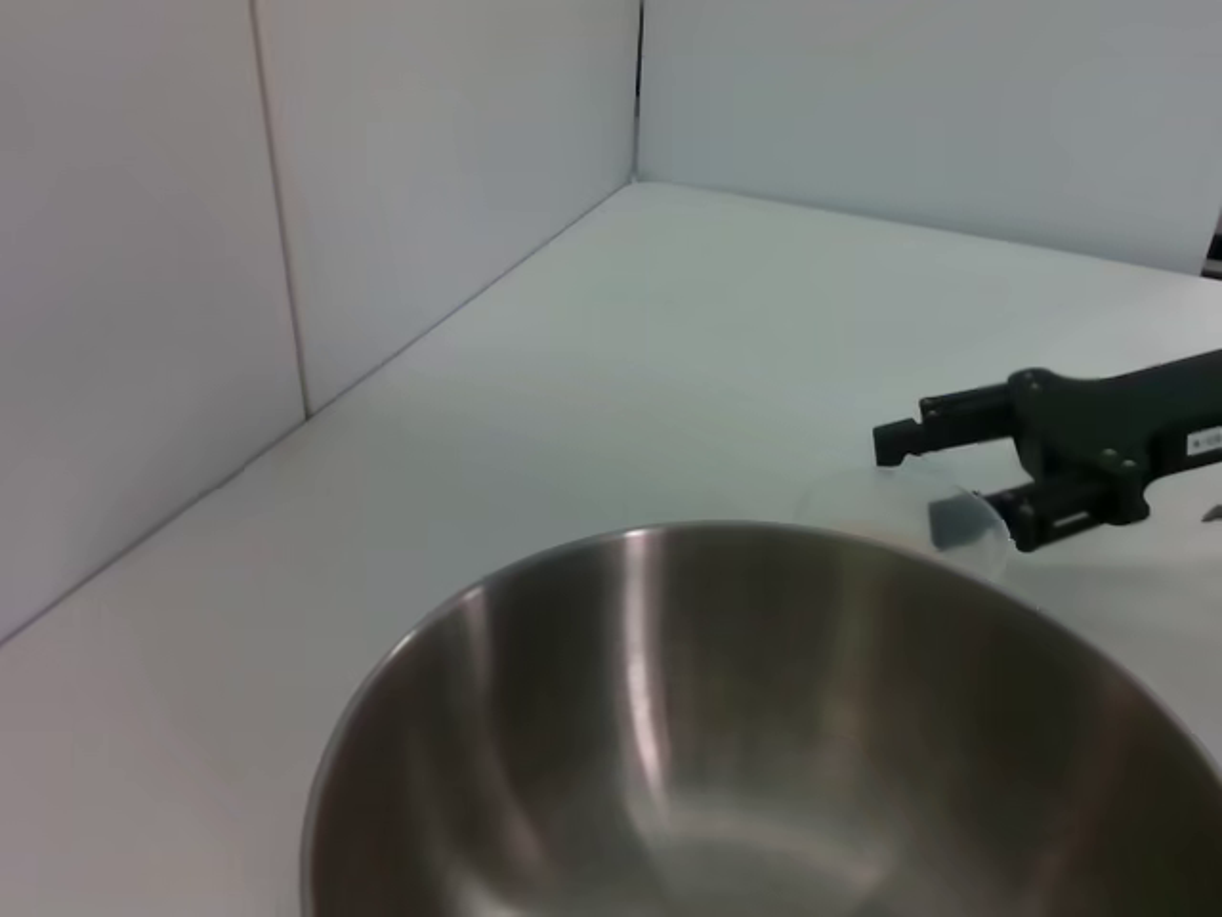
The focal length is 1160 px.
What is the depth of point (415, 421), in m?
0.587
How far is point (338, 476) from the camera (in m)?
0.543
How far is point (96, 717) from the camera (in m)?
0.417
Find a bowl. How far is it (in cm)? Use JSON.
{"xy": [764, 767], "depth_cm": 38.5}
